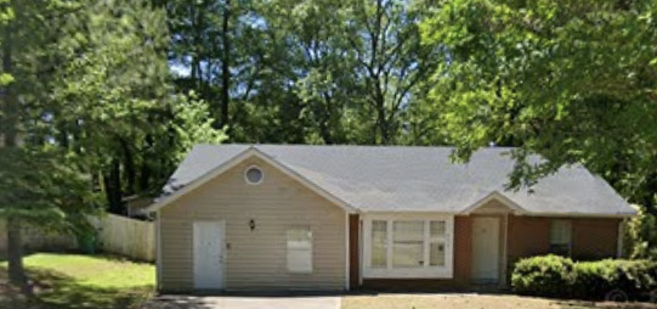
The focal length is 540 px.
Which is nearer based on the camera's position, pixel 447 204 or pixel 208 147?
pixel 447 204

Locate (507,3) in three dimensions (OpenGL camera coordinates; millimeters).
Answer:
(2690, 2268, -7751)

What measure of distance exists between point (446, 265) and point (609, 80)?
427 inches

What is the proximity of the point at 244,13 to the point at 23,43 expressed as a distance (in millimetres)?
20332

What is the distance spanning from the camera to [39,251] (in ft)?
86.6

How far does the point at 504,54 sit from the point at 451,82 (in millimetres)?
1777

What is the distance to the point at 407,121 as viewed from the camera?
111ft

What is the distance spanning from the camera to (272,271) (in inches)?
678

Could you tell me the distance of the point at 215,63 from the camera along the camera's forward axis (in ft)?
111

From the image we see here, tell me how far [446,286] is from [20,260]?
509 inches

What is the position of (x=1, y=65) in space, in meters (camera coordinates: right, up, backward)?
(-7.82, 2.21, -14.29)

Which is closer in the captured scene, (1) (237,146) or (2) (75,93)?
(2) (75,93)

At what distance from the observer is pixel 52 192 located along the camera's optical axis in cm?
1474

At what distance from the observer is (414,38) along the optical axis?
30.3 metres

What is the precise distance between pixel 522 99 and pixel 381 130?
24.7m

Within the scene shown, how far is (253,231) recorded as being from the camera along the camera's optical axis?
56.3ft

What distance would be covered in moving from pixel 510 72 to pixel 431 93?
3.22 m

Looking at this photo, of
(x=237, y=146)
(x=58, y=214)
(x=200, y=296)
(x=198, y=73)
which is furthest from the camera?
(x=198, y=73)

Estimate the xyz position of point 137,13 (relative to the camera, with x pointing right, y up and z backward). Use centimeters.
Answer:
(-660, 501, -2005)

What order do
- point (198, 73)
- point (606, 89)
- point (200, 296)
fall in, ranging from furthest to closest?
1. point (198, 73)
2. point (200, 296)
3. point (606, 89)

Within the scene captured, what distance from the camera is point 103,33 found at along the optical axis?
54.2 feet

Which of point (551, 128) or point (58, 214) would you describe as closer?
point (551, 128)

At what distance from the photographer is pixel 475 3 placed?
780cm
